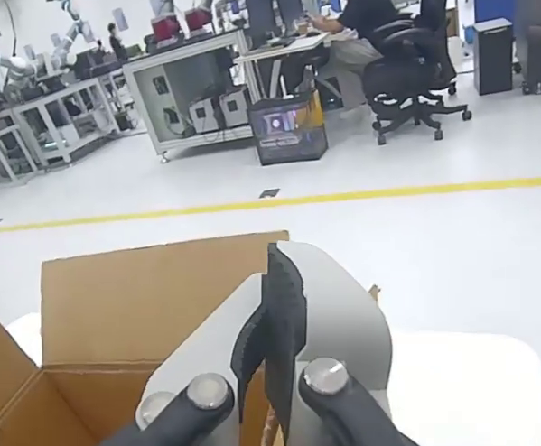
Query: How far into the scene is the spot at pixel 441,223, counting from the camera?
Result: approx. 6.4ft
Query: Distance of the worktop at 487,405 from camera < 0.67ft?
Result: no
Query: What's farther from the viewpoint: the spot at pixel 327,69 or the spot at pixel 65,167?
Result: the spot at pixel 65,167
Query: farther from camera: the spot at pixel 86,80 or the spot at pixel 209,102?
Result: the spot at pixel 86,80
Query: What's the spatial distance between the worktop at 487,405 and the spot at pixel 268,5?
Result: approx. 10.4ft
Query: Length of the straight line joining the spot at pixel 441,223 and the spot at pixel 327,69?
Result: approx. 7.0ft
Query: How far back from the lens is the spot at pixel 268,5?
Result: approx. 10.2ft
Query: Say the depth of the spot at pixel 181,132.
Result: approx. 12.3ft
